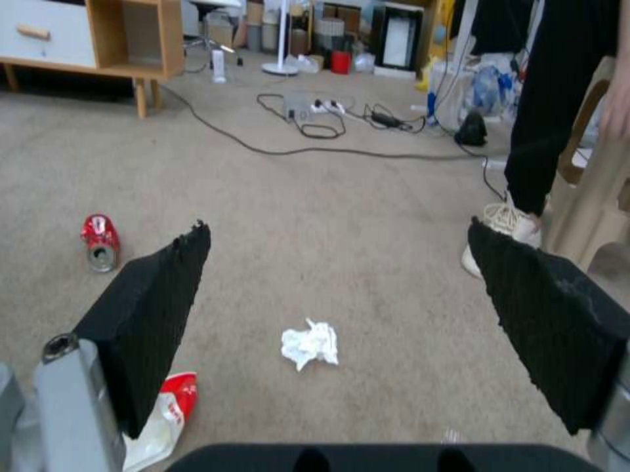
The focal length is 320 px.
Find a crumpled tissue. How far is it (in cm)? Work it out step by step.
Pixel: (310, 342)
Endpoints: (281, 349), (337, 338)
Apparent size = √((337 − 281)² + (349 − 338)²) = 57 px
True size ≈ 10.8 cm
Distance from the camera = focal length × true size ÷ apparent size = 320 × 10.8 ÷ 57 = 60.6 cm
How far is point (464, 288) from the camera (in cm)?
80.7
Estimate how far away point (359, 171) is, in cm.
131.7
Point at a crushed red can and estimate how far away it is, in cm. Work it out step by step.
Pixel: (100, 241)
Endpoints: (92, 214), (111, 271)
Apparent size = √((111 − 92)² + (271 − 214)²) = 60 px
True size ≈ 13.5 cm
Distance from the camera = focal length × true size ÷ apparent size = 320 × 13.5 ÷ 60 = 72.0 cm
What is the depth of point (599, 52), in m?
0.813
